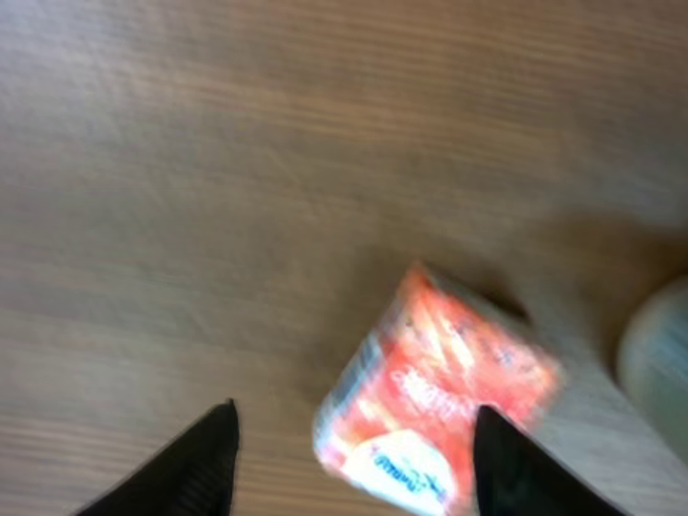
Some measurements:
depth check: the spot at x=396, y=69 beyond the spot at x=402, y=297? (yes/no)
No.
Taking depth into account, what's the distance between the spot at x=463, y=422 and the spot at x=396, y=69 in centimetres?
10.8
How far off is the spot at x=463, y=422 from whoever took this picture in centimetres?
13.2
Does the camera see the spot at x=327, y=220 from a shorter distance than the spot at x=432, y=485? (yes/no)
No.
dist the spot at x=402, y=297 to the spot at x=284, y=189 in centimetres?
5.6
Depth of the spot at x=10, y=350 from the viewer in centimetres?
17.7
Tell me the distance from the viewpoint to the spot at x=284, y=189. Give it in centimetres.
15.6
